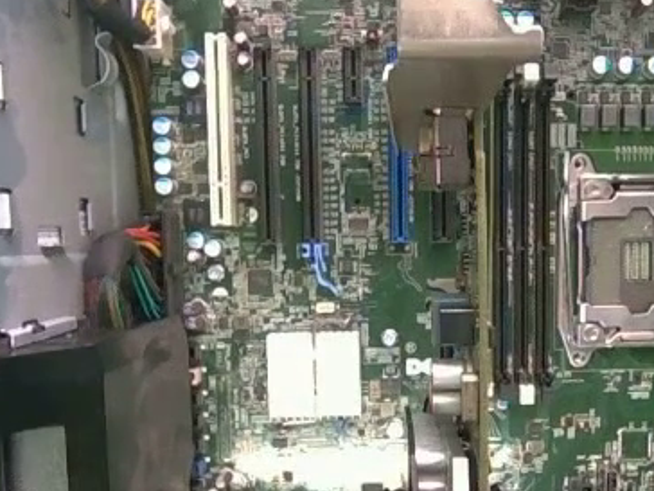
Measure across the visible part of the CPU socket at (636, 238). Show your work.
Actual size: about 8.3 cm
Opposite edges: (636, 175), (636, 346)
Size in the image = 346 - 175 = 171 px
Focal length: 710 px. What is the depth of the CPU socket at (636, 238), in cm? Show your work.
Distance = focal length * actual size / size in the image = 710 * 8.3 / 171 = 34.5 cm
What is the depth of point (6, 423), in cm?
20.1
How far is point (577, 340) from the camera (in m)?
0.34
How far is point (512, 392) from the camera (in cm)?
33.4
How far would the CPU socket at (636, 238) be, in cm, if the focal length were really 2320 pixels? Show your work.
Distance = focal length * actual size / size in the image = 2320 * 8.3 / 171 = 112.6 cm
